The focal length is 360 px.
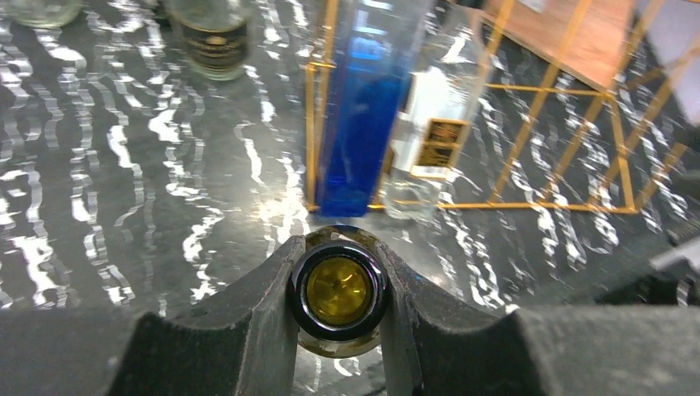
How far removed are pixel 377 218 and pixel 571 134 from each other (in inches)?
14.28

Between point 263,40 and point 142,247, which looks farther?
point 263,40

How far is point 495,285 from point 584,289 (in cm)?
15.1

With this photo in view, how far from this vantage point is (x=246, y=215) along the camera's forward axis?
43.2 centimetres

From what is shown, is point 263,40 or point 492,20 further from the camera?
point 492,20

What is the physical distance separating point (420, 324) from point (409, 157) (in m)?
0.33

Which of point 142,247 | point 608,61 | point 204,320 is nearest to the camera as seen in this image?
point 204,320

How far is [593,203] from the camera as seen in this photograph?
55.6 cm

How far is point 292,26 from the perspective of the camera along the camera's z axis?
0.49 m

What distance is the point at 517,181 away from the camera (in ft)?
1.74

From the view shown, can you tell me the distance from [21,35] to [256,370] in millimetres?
539

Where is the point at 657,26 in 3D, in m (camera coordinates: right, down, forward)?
(0.584, -0.325, 0.656)

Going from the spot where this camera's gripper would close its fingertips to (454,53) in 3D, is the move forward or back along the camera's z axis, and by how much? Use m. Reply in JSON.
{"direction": "forward", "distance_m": 0.176}

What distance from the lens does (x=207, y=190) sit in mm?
426

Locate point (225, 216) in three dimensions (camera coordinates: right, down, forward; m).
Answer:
(-0.141, 0.018, 0.426)

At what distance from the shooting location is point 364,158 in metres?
0.37

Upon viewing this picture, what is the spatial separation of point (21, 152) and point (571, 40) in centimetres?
79.4

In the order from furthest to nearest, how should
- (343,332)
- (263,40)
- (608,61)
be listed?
(608,61)
(263,40)
(343,332)

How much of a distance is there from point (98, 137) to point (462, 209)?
0.47m

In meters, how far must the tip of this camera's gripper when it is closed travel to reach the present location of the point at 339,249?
0.04

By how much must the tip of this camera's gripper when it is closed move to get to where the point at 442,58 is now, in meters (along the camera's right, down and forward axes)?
(0.094, -0.150, 0.179)

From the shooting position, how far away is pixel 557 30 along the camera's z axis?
58.6 cm

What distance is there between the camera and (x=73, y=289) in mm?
377

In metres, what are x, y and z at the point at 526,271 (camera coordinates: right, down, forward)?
(0.262, 0.099, 0.508)

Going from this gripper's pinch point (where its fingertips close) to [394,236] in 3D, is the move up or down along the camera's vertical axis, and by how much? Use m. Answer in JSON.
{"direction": "down", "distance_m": 0.028}

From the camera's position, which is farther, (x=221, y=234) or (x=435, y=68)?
(x=221, y=234)

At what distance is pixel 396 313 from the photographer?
9.0 cm
